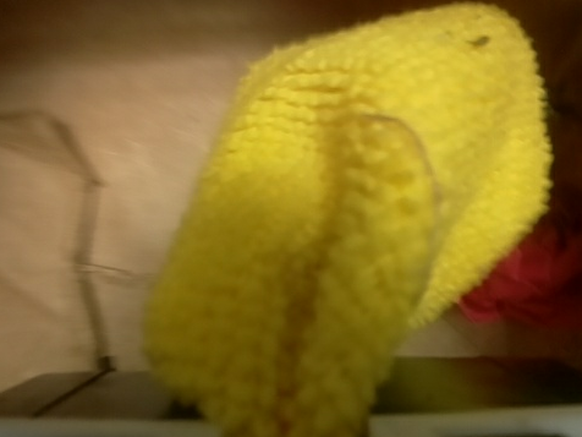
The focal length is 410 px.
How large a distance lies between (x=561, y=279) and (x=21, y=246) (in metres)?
0.169

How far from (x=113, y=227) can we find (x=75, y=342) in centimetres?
4.1

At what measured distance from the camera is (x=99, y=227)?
128mm

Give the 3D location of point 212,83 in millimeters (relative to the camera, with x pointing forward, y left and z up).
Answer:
(128, 25, 42)

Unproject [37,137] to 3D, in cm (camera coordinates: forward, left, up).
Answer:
(12.2, 7.9, 2.6)

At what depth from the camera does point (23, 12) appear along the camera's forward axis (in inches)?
4.40

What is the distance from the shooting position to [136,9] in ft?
0.386

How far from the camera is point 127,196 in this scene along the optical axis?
12.9 cm

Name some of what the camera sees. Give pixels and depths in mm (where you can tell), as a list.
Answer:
- red wad [527,274]: 118 mm
- yellow cloth [338,283]

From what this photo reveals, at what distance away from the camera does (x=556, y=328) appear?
13.4cm

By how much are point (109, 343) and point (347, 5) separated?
5.23 inches

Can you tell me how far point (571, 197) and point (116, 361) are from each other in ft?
0.504

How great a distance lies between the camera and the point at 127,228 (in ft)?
0.424

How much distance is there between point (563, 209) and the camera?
4.65 inches

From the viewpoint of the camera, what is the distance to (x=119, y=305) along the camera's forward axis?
13.0cm
